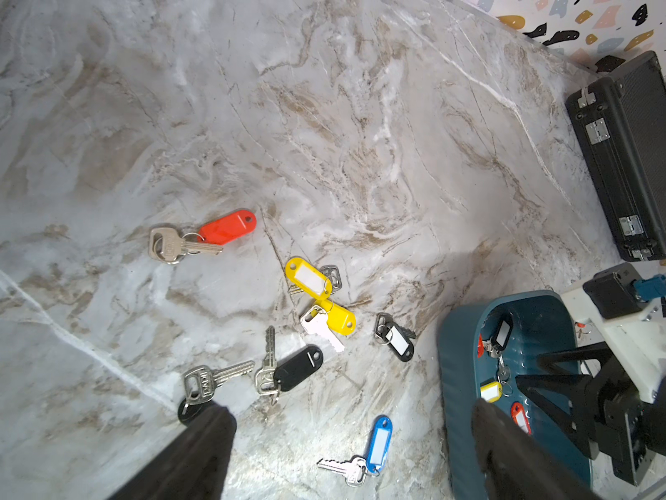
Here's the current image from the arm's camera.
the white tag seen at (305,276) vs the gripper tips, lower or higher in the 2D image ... Higher.
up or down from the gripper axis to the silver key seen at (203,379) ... Down.
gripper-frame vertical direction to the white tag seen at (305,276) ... Down.
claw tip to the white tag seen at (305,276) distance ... 17.5 cm.
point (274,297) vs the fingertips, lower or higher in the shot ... Higher.
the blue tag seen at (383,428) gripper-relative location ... Right: 3.1 cm, down: 18.0 cm, forward: 11.8 cm.
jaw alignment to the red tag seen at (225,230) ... Left: 10.7 cm, up: 0.2 cm.
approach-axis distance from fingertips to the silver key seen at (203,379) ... 9.7 cm.
